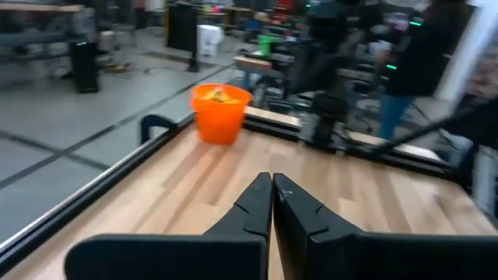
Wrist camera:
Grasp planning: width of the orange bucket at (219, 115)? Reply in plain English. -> The orange bucket at (219, 115) measures 0.122 meters across.
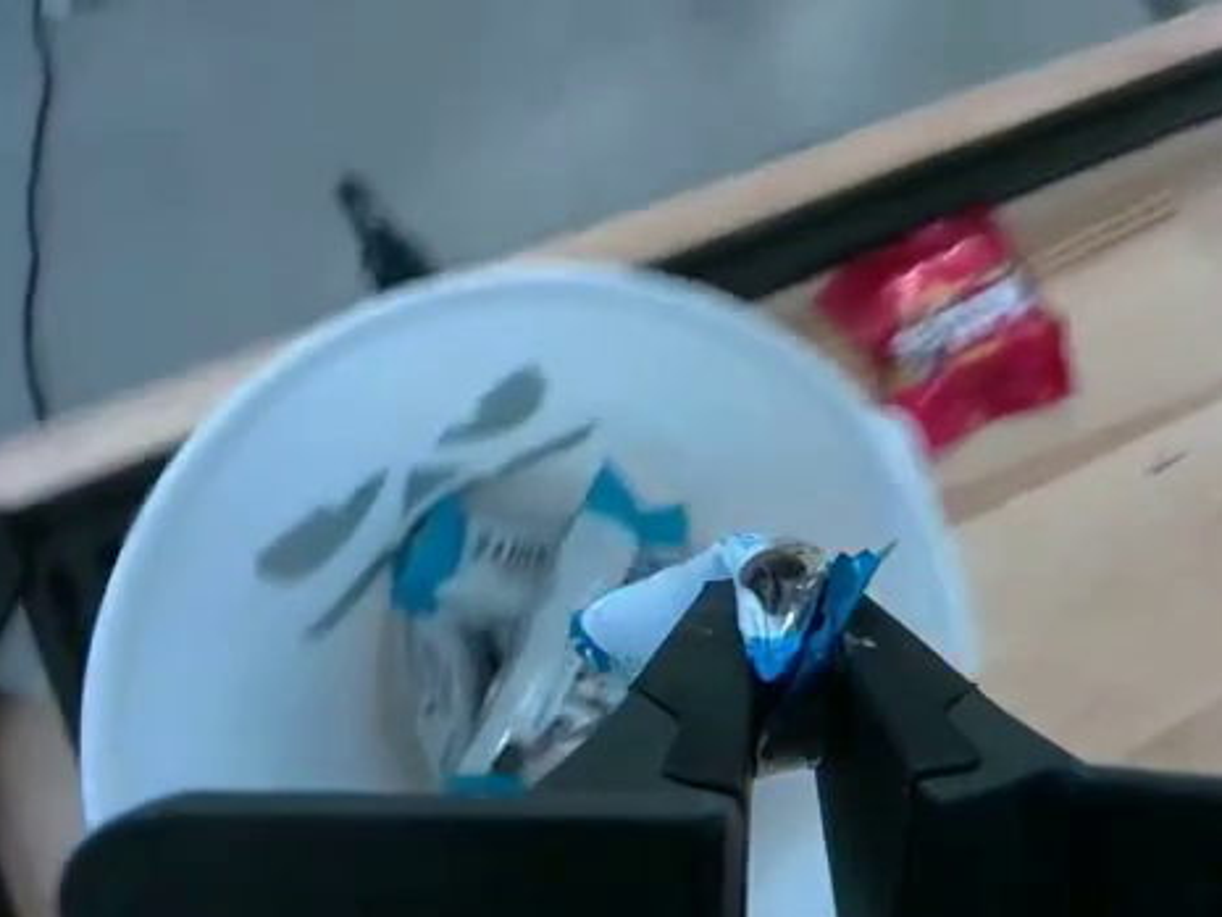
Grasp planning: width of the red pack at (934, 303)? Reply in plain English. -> The red pack at (934, 303) measures 0.062 meters across.
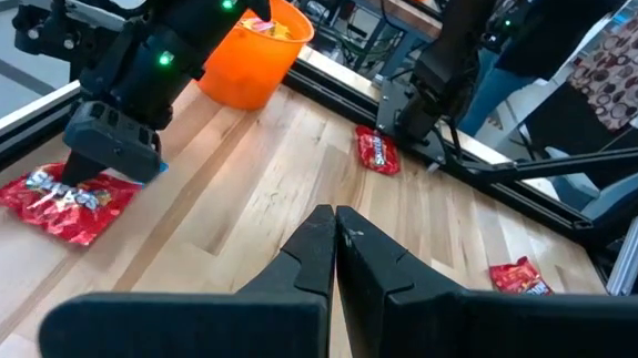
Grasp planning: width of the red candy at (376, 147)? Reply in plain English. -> The red candy at (376, 147) measures 0.071 meters across.
